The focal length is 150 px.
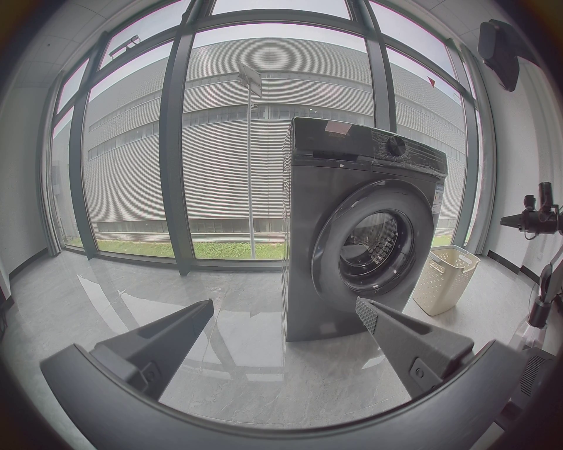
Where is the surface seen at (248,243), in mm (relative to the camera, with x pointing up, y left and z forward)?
(-144, 237, 1112)

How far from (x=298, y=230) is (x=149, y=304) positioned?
3.312 ft

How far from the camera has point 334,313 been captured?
0.514 meters

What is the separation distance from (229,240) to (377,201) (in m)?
0.988

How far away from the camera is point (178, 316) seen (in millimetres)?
65

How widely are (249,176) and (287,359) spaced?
1009 millimetres

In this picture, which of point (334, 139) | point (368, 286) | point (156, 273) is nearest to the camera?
point (334, 139)

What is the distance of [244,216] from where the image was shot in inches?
41.28

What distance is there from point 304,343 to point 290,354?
84 mm

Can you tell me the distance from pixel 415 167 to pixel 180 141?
4.150 ft

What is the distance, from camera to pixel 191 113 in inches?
31.70

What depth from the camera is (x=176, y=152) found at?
828 millimetres

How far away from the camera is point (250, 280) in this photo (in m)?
1.011

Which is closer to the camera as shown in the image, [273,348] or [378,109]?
[273,348]

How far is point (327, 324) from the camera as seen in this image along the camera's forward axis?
0.532m

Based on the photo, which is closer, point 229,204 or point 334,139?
point 334,139

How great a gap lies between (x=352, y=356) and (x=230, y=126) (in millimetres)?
1405

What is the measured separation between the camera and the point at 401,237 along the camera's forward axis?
0.461 m

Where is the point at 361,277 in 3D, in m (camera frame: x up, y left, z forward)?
(-0.208, -0.315, 0.535)

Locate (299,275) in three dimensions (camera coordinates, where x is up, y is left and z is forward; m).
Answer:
(-0.154, -0.059, 0.445)

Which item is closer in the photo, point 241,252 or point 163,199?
point 163,199

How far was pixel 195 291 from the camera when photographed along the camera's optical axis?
0.862 meters

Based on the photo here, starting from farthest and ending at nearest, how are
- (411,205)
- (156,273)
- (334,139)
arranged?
(156,273) → (411,205) → (334,139)
